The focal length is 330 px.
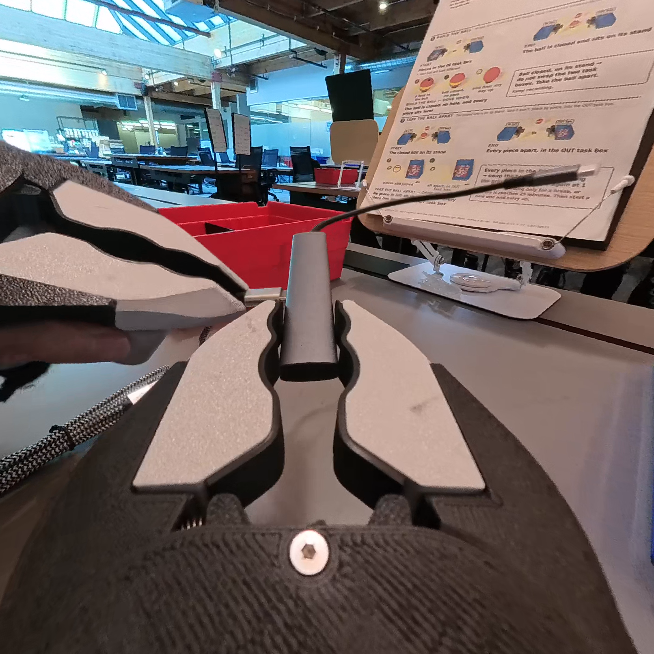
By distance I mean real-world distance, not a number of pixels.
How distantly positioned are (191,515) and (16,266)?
0.108 meters

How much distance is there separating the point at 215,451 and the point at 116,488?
0.062 feet

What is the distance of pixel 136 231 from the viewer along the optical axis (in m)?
0.139

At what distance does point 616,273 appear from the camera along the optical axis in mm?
1570

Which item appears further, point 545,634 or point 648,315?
point 648,315

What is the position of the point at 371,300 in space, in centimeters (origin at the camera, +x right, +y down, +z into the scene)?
(6.2, -3.8, 47.1)

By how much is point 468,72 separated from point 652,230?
0.973ft

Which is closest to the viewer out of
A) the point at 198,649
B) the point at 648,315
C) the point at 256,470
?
the point at 198,649

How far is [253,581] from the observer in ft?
0.153

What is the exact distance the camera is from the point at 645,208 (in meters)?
0.335

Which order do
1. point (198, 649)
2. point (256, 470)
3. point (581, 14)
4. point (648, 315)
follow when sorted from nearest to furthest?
point (198, 649) < point (256, 470) < point (581, 14) < point (648, 315)

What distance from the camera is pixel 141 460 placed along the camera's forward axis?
65mm

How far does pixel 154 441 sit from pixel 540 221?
0.429 metres

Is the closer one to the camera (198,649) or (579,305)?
(198,649)

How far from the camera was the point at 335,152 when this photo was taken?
2073 mm

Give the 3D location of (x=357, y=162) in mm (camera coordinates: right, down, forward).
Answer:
(179, -1020, 2033)

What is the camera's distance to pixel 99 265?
0.396 ft

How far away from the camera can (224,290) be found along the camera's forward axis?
0.486 ft

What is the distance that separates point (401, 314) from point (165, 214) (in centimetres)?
38.0

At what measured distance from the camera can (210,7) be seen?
4175mm

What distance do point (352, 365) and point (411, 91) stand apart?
0.537 meters

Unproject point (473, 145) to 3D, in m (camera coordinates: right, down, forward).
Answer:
(0.184, -0.230, 0.423)

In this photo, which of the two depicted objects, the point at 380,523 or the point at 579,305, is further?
the point at 579,305
